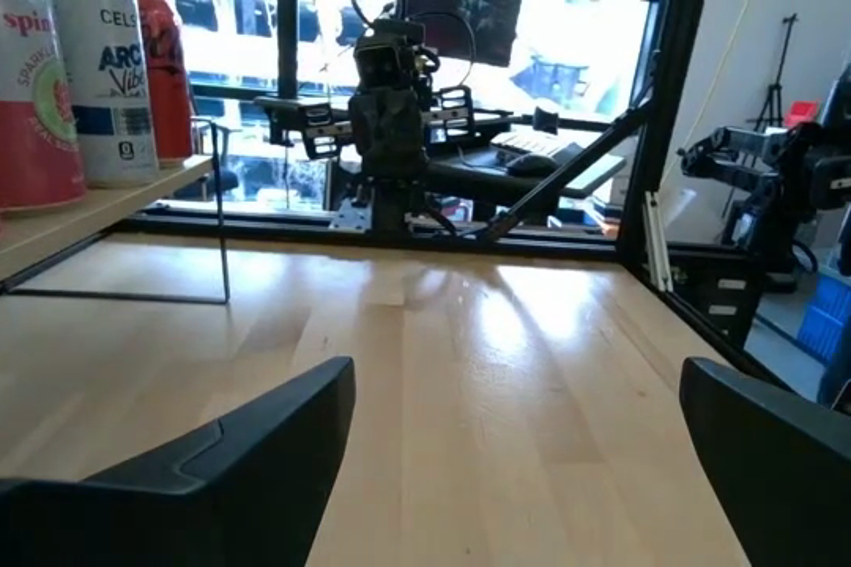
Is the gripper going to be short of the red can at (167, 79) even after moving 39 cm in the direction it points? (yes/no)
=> No.
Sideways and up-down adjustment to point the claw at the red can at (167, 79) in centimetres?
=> Needs 23.6 cm to the left and 7.4 cm up to point at the red can at (167, 79).
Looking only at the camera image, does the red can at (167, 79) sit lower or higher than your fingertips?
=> In the camera image, the red can at (167, 79) appears higher than the fingertips.
